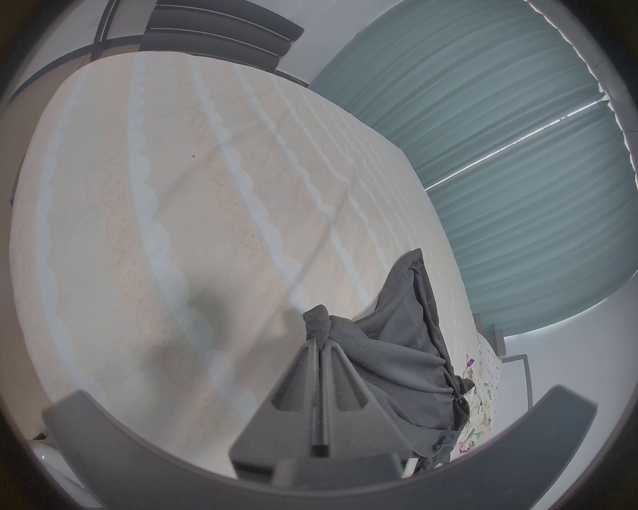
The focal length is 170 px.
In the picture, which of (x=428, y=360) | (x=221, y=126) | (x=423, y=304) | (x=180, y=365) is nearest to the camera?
(x=180, y=365)

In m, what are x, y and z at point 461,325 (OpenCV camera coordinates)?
(0.594, 0.293, 0.560)

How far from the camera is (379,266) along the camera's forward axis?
0.23 meters

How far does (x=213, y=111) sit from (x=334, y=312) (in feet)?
0.78

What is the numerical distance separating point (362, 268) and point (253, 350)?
0.15 m

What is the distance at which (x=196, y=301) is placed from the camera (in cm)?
8.5

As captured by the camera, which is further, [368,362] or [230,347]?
[368,362]

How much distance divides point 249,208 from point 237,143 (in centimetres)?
7.5

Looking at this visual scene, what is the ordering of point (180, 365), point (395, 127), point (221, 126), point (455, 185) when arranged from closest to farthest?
1. point (180, 365)
2. point (221, 126)
3. point (455, 185)
4. point (395, 127)

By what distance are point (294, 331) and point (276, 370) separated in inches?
1.20

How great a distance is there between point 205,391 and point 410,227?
459mm

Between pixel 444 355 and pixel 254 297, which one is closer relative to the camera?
pixel 254 297

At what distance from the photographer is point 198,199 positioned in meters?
0.10

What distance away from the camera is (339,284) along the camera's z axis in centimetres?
16.9

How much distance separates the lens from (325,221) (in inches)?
7.17

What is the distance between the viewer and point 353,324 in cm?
13.8

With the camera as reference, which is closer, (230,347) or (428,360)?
(230,347)

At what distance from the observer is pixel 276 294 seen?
12.0 cm

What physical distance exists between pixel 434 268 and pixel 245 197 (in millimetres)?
517

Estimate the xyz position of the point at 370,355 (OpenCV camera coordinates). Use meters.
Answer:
(0.046, 0.089, 0.136)

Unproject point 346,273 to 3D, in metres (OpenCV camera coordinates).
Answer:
(0.030, 0.019, 0.180)

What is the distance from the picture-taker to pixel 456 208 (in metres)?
1.15

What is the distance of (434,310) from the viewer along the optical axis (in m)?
0.29
